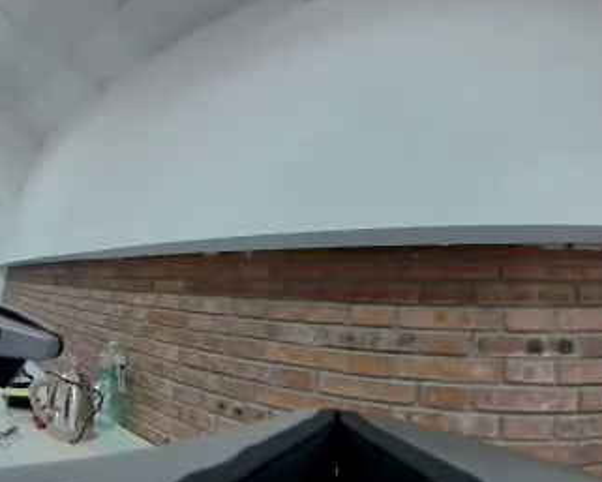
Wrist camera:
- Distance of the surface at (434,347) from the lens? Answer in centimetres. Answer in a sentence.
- The camera is separated from the surface at (434,347) by 53.5cm.
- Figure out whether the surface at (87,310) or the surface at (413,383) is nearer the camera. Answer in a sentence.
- For the surface at (413,383) versus the surface at (87,310), closer to the camera is the surface at (413,383).
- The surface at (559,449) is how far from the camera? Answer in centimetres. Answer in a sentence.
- From the viewpoint of this photo, the surface at (559,449) is 33.1cm away.
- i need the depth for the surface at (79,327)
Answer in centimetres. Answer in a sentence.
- Looking through the camera, the surface at (79,327) is about 118.9cm away.
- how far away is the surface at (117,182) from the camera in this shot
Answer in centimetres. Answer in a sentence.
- Relative to the camera, the surface at (117,182) sits at a depth of 119.6cm.
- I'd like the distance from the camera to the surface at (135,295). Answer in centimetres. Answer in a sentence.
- Along the camera's viewing axis, the surface at (135,295) is 104.6cm out.
